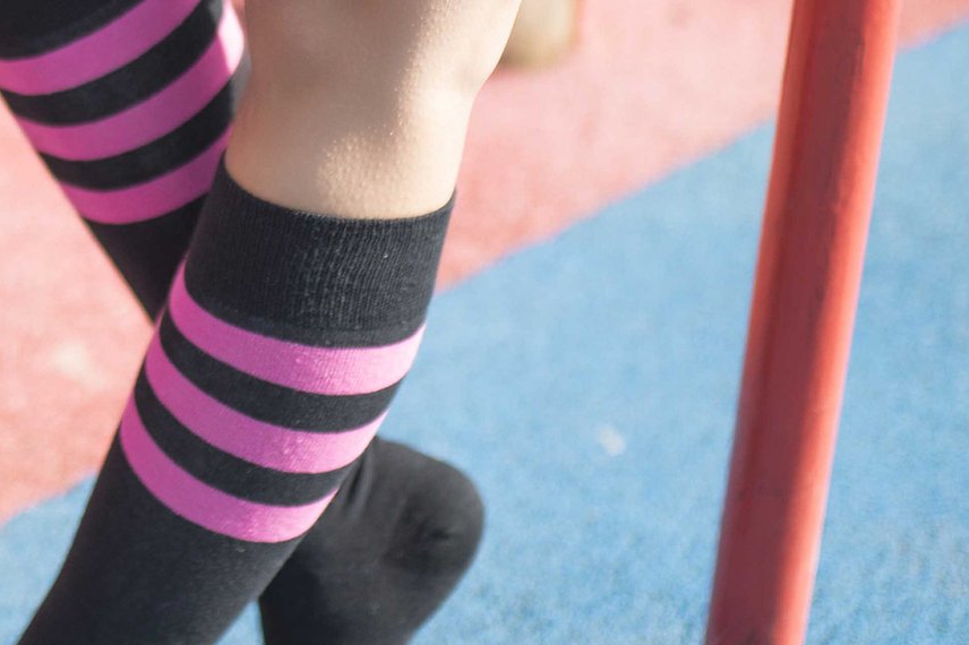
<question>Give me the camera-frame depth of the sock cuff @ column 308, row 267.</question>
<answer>Approximately 1.46 m.</answer>
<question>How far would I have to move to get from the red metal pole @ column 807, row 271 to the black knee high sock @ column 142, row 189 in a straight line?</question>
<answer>That's roughly 0.32 m.</answer>
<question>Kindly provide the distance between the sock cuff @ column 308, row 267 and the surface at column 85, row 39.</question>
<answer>Around 0.16 m.</answer>
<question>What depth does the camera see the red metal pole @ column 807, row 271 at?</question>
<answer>It's 1.68 m away.</answer>
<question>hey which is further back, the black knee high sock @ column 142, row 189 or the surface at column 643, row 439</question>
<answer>The surface at column 643, row 439, by depth.</answer>
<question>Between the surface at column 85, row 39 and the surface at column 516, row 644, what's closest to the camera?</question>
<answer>That's the surface at column 85, row 39.</answer>
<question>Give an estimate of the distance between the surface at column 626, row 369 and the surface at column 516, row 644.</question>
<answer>It comes to 0.30 m.</answer>
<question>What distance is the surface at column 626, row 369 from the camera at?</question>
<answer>It's 2.15 m away.</answer>
